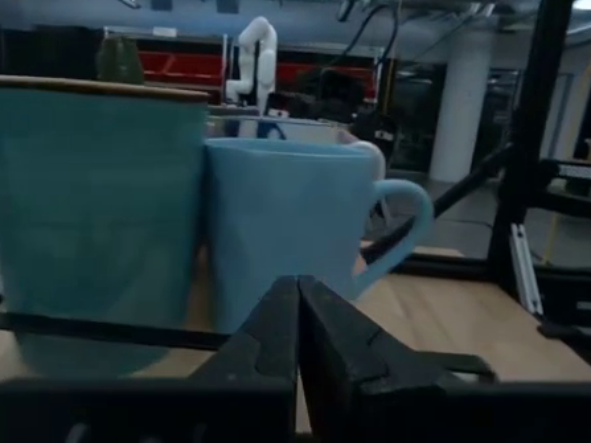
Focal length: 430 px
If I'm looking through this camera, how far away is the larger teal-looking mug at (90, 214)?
around 159 millimetres
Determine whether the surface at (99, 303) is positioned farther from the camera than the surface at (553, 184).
no
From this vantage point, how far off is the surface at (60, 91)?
around 144 millimetres
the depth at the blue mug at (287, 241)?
around 187 millimetres
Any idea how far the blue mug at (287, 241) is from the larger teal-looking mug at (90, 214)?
around 81 millimetres
